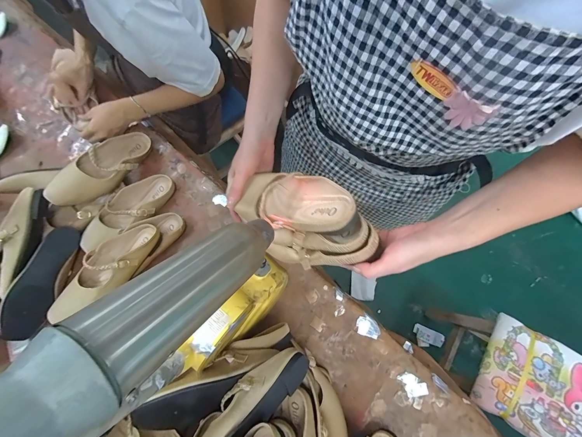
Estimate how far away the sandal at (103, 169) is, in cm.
56.1
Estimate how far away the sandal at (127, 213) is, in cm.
58.3
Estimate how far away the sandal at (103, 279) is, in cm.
50.7
